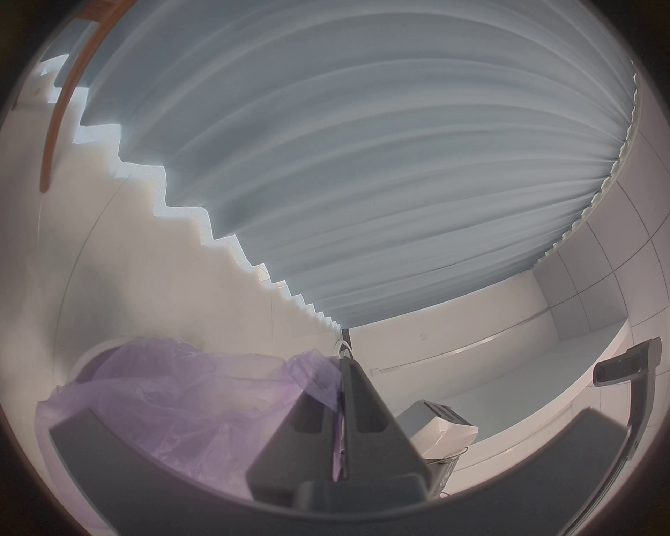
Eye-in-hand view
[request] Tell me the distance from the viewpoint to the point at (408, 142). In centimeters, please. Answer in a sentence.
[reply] The camera is separated from the point at (408, 142) by 43 centimeters.
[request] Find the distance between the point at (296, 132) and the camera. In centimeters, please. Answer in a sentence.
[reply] The camera is separated from the point at (296, 132) by 33 centimeters.
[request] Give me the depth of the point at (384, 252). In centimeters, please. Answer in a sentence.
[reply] Measured from the camera, the point at (384, 252) is 82 centimeters away.
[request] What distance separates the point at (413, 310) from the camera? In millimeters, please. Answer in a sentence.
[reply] From the viewpoint of this photo, the point at (413, 310) is 1823 millimeters away.
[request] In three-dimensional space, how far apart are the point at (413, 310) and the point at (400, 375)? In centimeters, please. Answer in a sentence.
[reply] The vector from the point at (413, 310) to the point at (400, 375) has a length of 73 centimeters.
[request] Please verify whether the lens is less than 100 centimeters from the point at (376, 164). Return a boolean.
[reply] true
